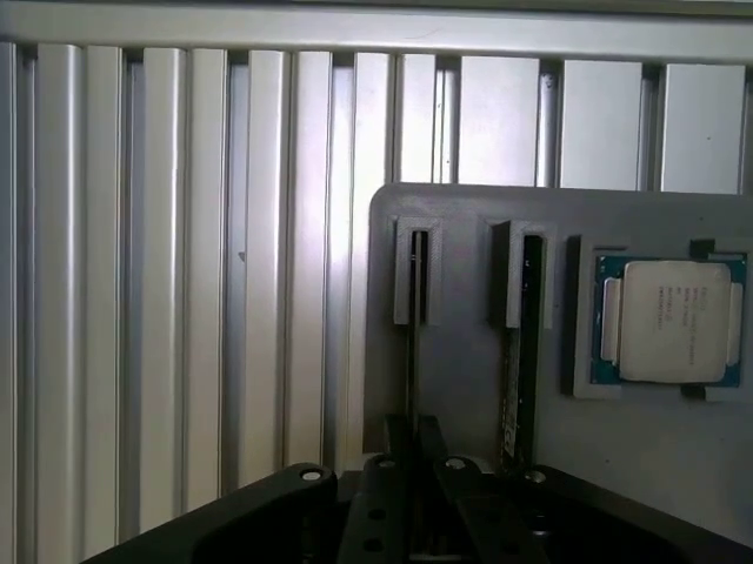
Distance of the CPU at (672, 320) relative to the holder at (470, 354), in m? Around 0.070 m.
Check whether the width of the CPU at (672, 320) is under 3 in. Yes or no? Yes.
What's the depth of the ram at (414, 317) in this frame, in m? Around 0.149 m.
